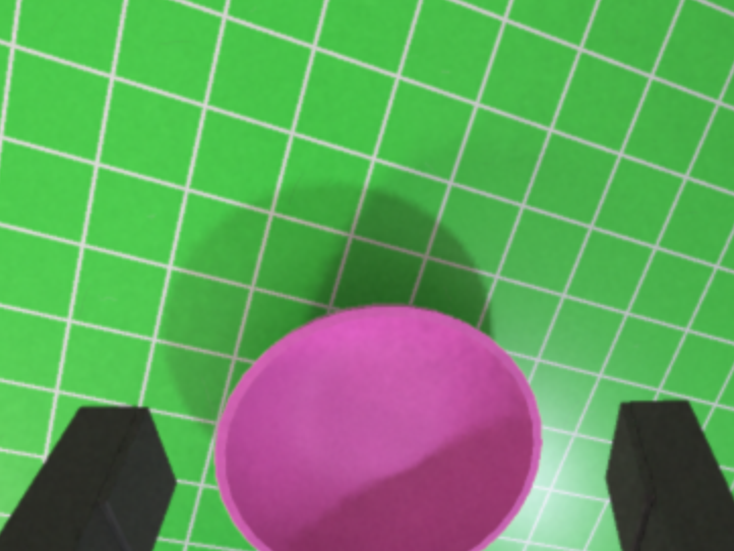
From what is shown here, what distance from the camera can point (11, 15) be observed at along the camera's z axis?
20.9 cm

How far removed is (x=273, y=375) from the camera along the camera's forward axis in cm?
22.8

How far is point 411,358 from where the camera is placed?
24.2 cm

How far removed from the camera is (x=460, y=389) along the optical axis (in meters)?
0.24

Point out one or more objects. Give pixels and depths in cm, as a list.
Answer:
- bowl [379, 446]: 25.1 cm

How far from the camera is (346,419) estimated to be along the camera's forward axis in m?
0.25

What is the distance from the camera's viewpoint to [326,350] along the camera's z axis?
236mm

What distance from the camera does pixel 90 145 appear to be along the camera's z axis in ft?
0.72
